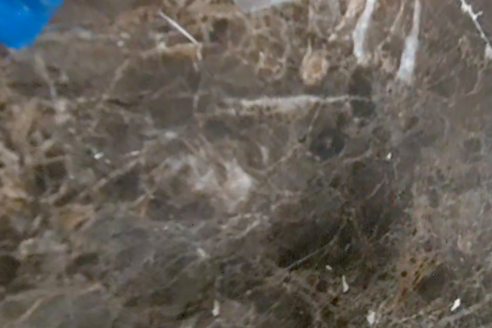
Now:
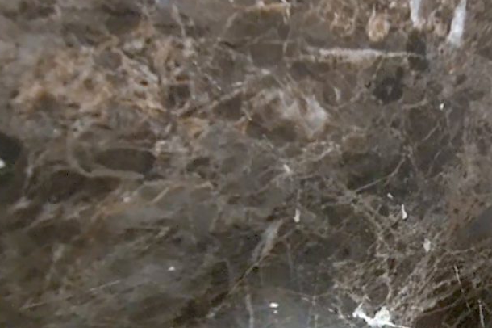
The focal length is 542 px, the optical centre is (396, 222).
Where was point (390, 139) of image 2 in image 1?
[329, 201]
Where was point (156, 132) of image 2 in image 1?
[20, 228]
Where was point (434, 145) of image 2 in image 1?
[380, 203]
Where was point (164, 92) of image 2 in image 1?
[29, 175]
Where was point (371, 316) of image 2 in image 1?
out of view
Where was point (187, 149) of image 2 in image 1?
[66, 246]
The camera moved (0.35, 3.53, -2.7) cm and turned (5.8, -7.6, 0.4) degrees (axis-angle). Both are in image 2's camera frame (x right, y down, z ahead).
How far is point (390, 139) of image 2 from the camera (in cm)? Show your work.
In image 1: (329, 201)
Lens distortion: small, but non-square pixels can throw off triangulation
Depth by eye ≈ 17.7 cm
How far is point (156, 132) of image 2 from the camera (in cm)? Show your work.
In image 1: (20, 228)
Lens distortion: small, but non-square pixels can throw off triangulation
Depth by eye ≈ 14.3 cm
